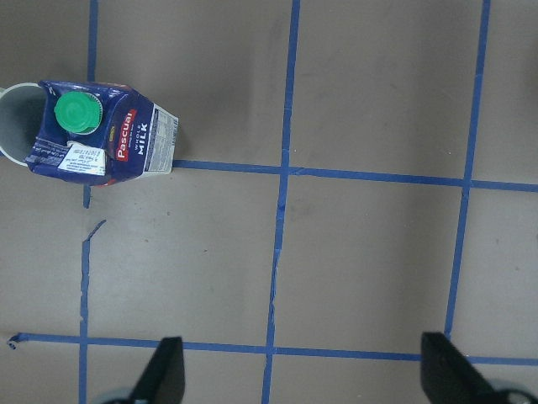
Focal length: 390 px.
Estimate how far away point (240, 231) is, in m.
0.51
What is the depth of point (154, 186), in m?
0.49
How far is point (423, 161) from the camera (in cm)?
50.3
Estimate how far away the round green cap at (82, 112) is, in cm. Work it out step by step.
Actual size ≈ 3.5 cm
Edge pixels: (55, 112), (102, 112)
Apparent size = 102 − 55 = 47 px
Depth = focal length × actual size ÷ apparent size = 390 × 3.5 ÷ 47 = 29.0 cm
